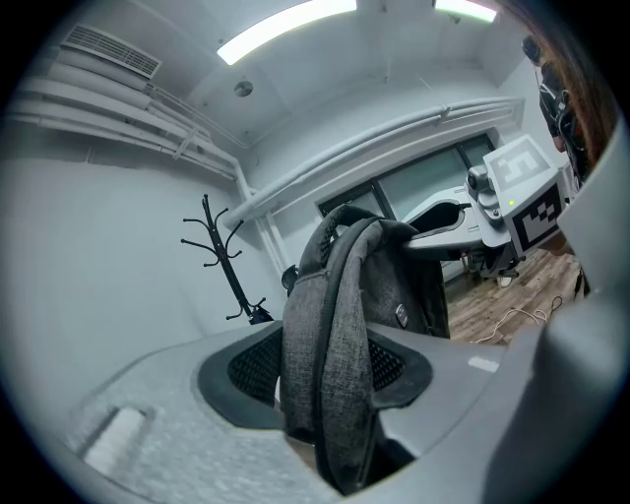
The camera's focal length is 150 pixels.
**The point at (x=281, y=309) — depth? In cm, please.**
around 226.7 cm

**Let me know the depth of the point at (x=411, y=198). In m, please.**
around 2.059 m

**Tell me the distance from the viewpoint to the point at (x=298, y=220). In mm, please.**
around 2242 mm

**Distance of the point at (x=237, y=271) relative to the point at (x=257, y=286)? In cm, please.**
around 38.5 cm

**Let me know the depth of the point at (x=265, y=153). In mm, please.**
around 2073 mm

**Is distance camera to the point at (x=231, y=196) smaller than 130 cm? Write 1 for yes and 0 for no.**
0

